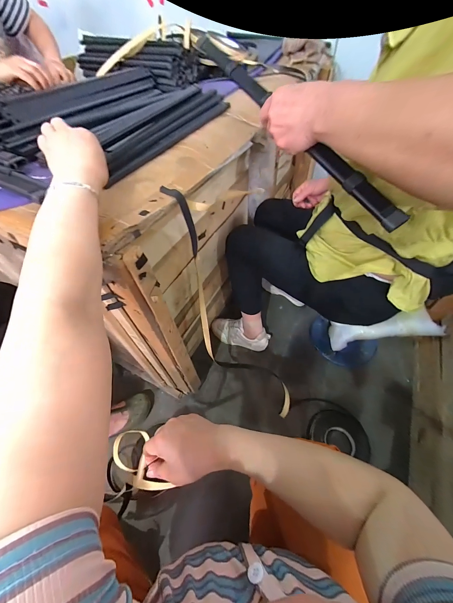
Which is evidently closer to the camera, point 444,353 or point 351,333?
point 351,333

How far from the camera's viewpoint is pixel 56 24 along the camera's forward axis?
1.46 meters

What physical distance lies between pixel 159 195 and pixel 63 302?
0.893 ft

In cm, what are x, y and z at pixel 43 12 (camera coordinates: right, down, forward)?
(-105.1, -166.7, 141.0)

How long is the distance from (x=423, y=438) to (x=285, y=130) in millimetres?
816

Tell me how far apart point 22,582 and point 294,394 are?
2.709 feet

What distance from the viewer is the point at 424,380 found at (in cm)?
73.3

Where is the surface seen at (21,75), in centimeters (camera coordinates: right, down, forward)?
(-53.1, -58.8, 63.5)

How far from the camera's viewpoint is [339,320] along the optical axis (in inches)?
23.40

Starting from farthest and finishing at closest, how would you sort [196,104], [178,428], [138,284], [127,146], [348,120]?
1. [196,104]
2. [127,146]
3. [138,284]
4. [178,428]
5. [348,120]

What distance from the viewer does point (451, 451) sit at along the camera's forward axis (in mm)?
548

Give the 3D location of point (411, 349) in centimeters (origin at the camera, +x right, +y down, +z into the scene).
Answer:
(64.2, 16.8, 85.0)

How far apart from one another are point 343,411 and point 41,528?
800 millimetres

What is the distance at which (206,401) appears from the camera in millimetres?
800

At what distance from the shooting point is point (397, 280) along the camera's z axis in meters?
0.43

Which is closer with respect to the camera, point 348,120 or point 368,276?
point 348,120

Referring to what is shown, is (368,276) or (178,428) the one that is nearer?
(178,428)

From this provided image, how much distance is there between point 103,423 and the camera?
0.627 ft

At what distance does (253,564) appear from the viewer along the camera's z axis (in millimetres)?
231

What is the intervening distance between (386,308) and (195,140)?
1.753 feet

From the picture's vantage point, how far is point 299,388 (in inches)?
33.08

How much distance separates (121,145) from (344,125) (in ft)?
1.24

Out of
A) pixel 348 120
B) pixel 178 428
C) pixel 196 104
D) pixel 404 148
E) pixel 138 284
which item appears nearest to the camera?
pixel 404 148
